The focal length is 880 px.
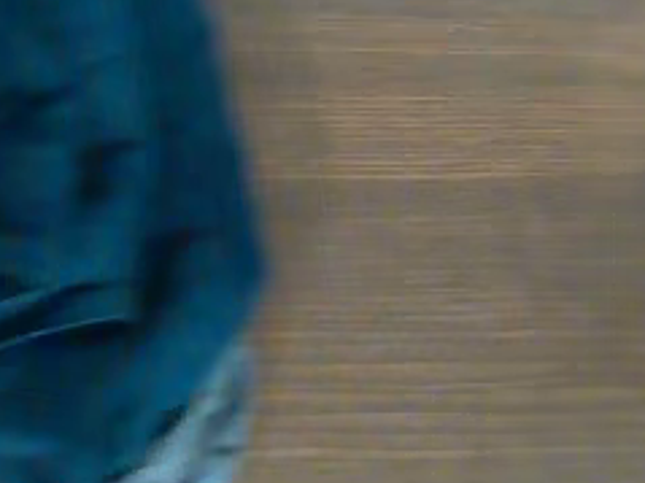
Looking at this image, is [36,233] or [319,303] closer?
[36,233]

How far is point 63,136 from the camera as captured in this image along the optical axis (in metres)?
0.266

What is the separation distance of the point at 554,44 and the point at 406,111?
0.066m

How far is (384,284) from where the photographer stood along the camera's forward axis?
12.81 inches

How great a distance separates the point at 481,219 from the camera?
33.0 cm

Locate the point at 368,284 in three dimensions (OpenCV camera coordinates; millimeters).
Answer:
(17, 16, 325)

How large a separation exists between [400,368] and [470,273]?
44mm

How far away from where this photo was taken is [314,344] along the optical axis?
0.321m

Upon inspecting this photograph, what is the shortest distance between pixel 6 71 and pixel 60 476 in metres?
0.119

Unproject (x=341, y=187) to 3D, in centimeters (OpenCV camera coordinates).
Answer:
(0.8, -2.0, 33.2)

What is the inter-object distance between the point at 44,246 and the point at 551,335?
0.594 ft

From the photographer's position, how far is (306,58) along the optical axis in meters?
0.342

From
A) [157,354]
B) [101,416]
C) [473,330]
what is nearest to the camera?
[101,416]

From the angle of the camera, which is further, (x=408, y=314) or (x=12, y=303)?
(x=408, y=314)

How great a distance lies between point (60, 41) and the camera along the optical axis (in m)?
0.269

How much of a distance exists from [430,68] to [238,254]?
116 millimetres

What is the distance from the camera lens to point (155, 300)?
266 mm

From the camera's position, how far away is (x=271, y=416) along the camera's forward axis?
316mm

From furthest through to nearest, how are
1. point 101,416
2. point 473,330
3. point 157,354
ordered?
point 473,330, point 157,354, point 101,416

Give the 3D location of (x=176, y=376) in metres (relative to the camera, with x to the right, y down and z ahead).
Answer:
(-0.043, 0.040, 0.263)

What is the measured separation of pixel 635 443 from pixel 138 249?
7.50 inches

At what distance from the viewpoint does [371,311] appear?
1.061 feet

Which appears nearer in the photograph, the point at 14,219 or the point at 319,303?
the point at 14,219
